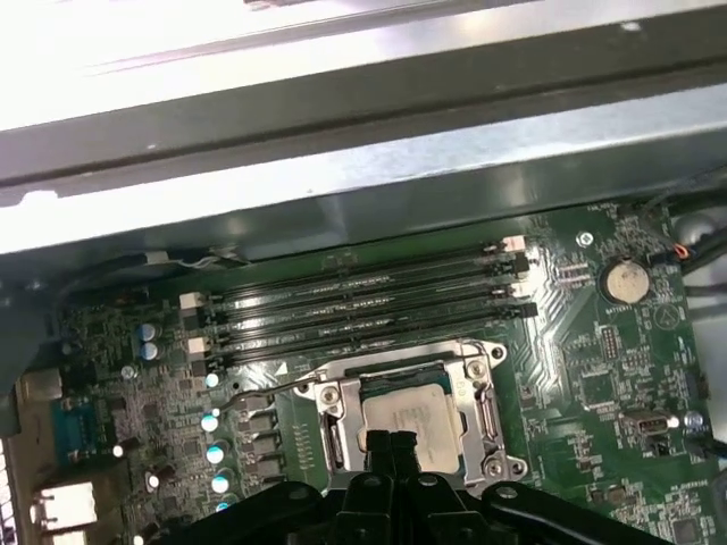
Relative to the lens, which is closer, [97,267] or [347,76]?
[347,76]

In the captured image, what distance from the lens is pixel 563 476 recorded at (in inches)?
8.42

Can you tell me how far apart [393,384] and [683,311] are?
0.145 meters

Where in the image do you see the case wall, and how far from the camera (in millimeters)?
[342,170], 69 millimeters

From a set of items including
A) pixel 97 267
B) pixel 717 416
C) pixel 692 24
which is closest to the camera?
pixel 692 24

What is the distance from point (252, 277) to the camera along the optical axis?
0.710ft

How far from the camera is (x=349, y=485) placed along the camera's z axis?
0.114 metres

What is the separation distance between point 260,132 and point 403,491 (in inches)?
3.79

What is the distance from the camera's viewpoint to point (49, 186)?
0.069m

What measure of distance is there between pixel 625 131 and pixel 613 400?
0.186m

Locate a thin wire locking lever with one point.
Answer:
(259, 392)

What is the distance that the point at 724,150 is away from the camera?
0.154m

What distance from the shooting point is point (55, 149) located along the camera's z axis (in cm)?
6.8

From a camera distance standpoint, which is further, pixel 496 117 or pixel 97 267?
pixel 97 267

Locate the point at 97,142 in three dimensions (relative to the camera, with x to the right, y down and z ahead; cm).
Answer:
(-4.0, -2.1, 6.8)

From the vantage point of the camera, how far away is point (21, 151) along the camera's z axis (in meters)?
0.068

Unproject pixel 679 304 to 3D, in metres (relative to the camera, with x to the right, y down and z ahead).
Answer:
(0.155, 0.013, 0.216)

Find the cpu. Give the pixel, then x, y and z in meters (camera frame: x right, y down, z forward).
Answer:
(411, 412), at (0.023, 0.062, 0.207)

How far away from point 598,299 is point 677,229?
0.064m

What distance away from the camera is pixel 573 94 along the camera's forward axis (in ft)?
0.226
